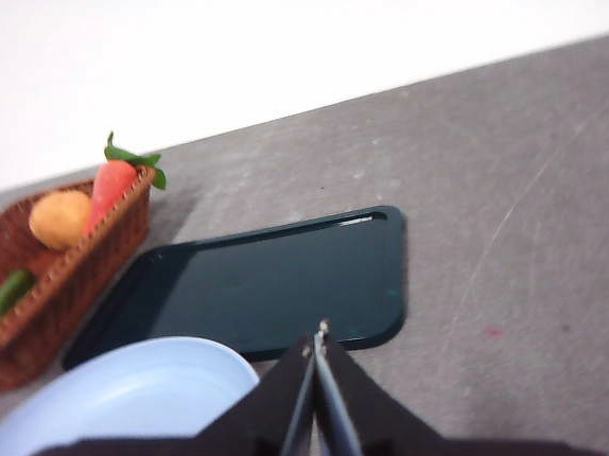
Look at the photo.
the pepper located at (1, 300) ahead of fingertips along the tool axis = 26.0 cm
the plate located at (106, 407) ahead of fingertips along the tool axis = 15.0 cm
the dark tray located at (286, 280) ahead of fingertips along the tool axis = 23.2 cm
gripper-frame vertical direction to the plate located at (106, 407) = down
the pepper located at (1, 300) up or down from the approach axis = down
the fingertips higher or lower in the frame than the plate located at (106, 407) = higher
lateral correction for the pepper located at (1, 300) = left by 27.2 cm
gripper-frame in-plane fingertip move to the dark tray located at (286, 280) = left by 2.2 cm; down by 8.6 cm
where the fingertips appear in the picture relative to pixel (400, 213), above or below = below
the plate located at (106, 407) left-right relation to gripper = left
